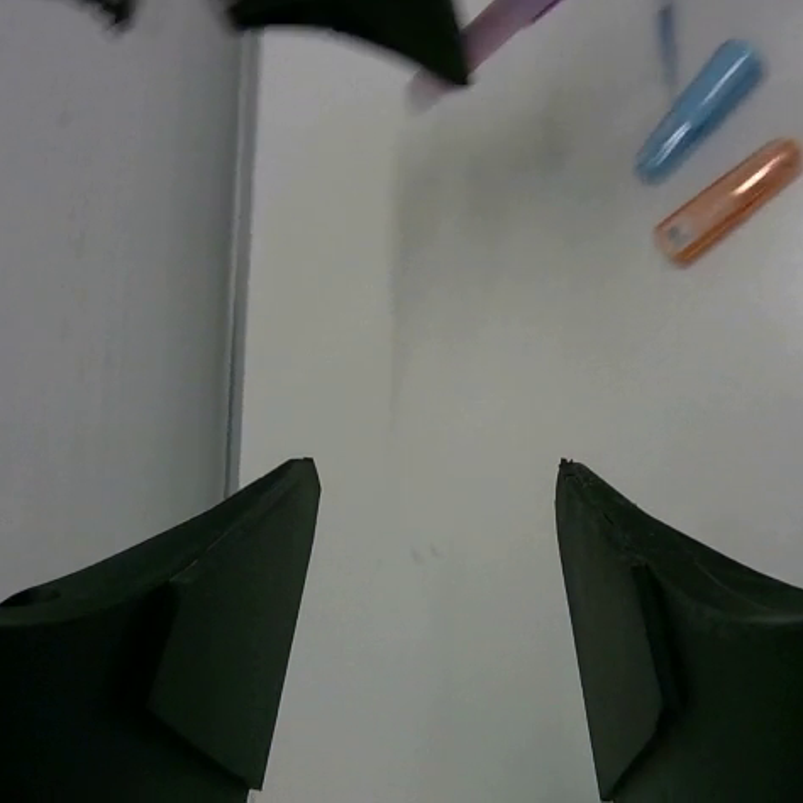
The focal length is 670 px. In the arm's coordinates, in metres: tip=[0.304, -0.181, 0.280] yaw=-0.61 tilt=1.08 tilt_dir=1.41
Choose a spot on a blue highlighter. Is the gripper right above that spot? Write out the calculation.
Blue highlighter: pixel (731, 73)
Where the gripper would land: (763, 446)
Gap right in the image: about -0.006 m
Gap up in the image: about 0.204 m
Image right, in the arm's axes = (cos(yaw), sin(yaw)) = (cos(-0.61), sin(-0.61)) = (0.820, -0.573)
Image up, in the arm's axes = (-sin(yaw), cos(yaw)) = (0.573, 0.820)
Move = gap right * image right + gap up * image up = -0.006 * (0.820, -0.573) + 0.204 * (0.573, 0.820) = (0.112, 0.171) m
Target = tip + move = (0.304, -0.181) + (0.112, 0.171) = (0.416, -0.010) m
Length of the move = sqrt(0.112^2 + 0.171^2) = 0.204 m
Lined up (within 0.02 m)? 0.204 >= 0.02, so no
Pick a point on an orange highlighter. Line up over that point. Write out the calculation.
Orange highlighter: pixel (756, 180)
Where the gripper would land: (763, 446)
Gap right in the image: about 0.004 m
Gap up in the image: about 0.143 m
Image right, in the arm's axes = (cos(yaw), sin(yaw)) = (cos(-0.61), sin(-0.61)) = (0.820, -0.573)
Image up, in the arm's axes = (-sin(yaw), cos(yaw)) = (0.573, 0.820)
Move = gap right * image right + gap up * image up = 0.004 * (0.820, -0.573) + 0.143 * (0.573, 0.820) = (0.085, 0.115) m
Target = tip + move = (0.304, -0.181) + (0.085, 0.115) = (0.389, -0.066) m
Length of the move = sqrt(0.085^2 + 0.115^2) = 0.143 m
Already lined up (within 0.02 m)? 0.143 >= 0.02, so no
